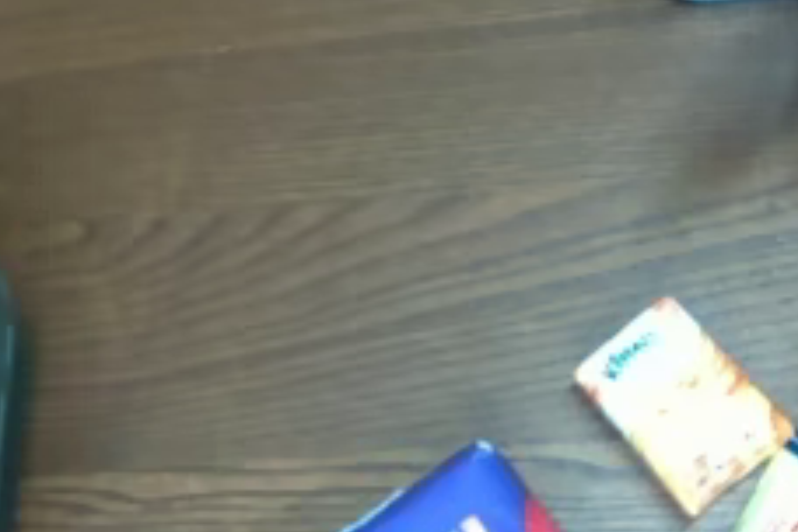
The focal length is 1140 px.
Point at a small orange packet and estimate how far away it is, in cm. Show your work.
Position in the image: (666, 383)
Edges: (621, 330), (743, 474)
Size in the image = √((743 − 621)² + (474 − 330)²) = 189 px
Actual size ≈ 7.4 cm
Distance = focal length × actual size ÷ size in the image = 1140 × 7.4 ÷ 189 = 44.6 cm
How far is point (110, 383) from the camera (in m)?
0.518
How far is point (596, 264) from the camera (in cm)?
51.2
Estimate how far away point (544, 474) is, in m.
0.476
